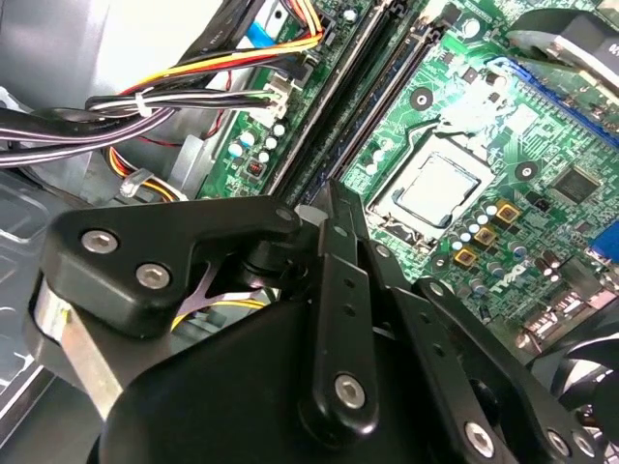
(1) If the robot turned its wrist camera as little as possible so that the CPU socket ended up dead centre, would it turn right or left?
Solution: right
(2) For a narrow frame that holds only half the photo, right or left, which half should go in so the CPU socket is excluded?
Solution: left
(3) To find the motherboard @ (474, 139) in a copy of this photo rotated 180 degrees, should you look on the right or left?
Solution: left
